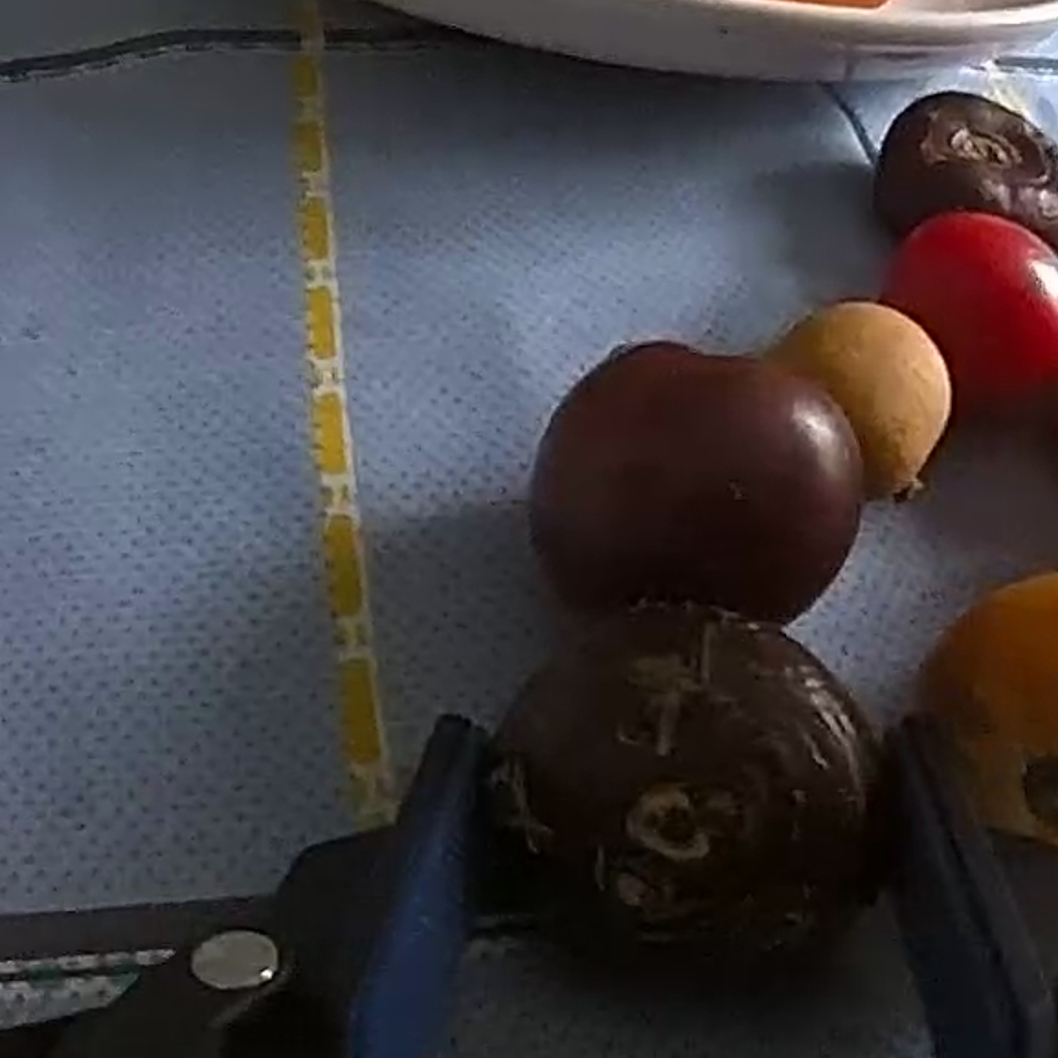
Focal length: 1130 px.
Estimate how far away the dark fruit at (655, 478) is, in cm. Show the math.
Real size: about 3.8 cm
Endpoints: (534, 474), (864, 486)
Size in pixels = sqrt((864 - 534)^2 + (486 - 474)^2) = 330 px
Depth = focal length * real size / size in pixels = 1130 * 3.8 / 330 = 13.0 cm
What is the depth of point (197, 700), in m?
0.126
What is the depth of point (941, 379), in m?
0.158
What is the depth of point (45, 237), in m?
0.161
